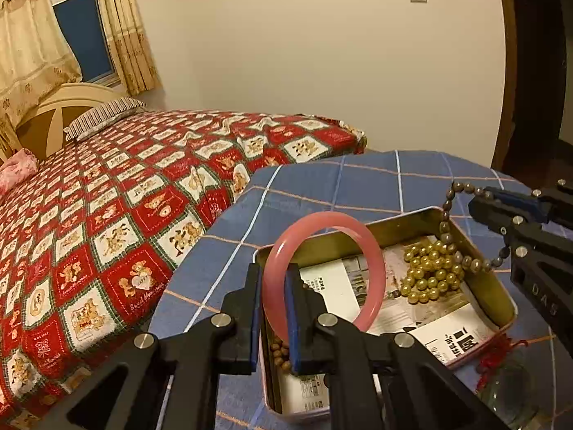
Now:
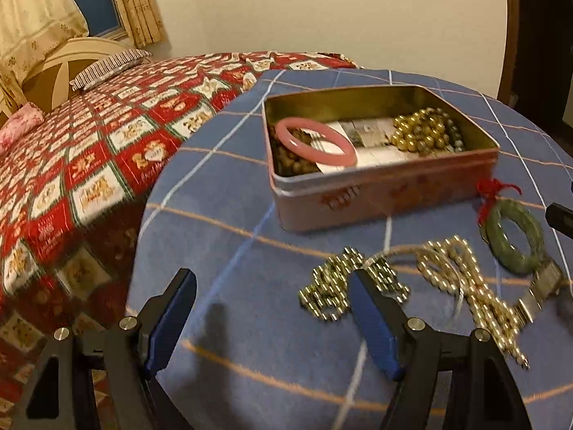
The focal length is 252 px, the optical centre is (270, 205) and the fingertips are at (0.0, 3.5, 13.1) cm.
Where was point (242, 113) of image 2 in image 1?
[232, 241]
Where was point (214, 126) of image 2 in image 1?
[202, 259]
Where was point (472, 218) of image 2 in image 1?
[474, 379]
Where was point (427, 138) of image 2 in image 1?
[441, 284]
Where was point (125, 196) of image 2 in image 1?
[117, 327]
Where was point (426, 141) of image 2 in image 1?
[440, 287]
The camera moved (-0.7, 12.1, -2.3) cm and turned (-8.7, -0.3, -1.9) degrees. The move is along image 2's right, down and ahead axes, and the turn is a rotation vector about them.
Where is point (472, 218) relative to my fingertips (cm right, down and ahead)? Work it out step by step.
Match in image 1: (474, 379)
Lens distortion: too large to triangulate
Depth ≈ 15.8 cm
Right of the camera ≈ 16.6 cm
Down from the camera ≈ 1.0 cm
From the fingertips = (right, down, depth) - fingertips = (16.6, 1.0, 15.8) - (0.0, 3.5, 13.1) = (16.6, -2.5, 2.7) cm
Would the fingertips close on that exact spot? no
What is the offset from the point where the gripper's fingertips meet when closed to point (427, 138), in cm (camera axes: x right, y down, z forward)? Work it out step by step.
Match in image 1: (441, 284)
Lens distortion: too large to triangulate
Depth ≈ 21.8 cm
Right of the camera ≈ 16.3 cm
Down from the camera ≈ -6.9 cm
From the fingertips = (right, down, depth) - fingertips = (16.3, -6.9, 21.8) - (0.0, 3.5, 13.1) = (16.3, -10.4, 8.7) cm
Would the fingertips close on that exact spot? no
